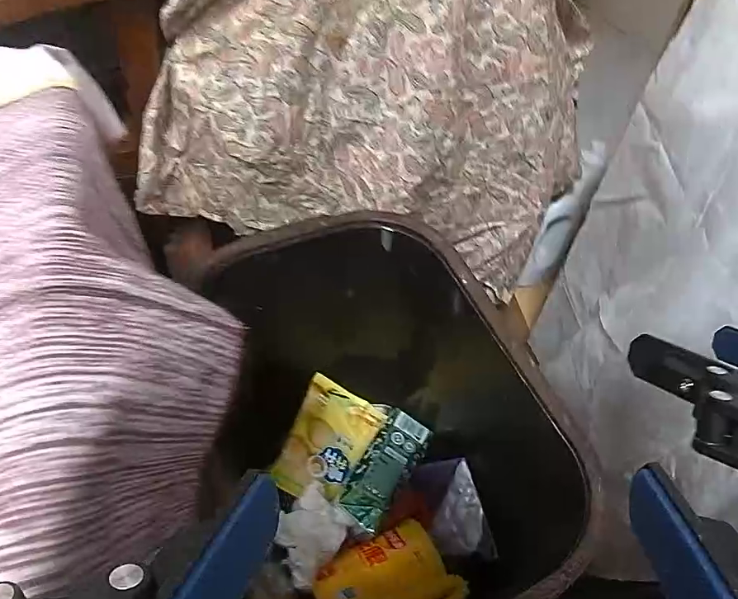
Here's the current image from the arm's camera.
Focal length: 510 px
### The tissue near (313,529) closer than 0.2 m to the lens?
no

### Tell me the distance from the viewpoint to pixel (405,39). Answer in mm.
Roughly 539 mm.

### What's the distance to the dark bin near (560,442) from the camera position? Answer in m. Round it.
The depth is 0.28 m.

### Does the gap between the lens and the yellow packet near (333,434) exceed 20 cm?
yes

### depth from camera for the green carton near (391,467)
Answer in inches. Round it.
Close to 17 in.

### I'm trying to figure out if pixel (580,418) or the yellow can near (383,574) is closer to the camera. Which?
the yellow can near (383,574)

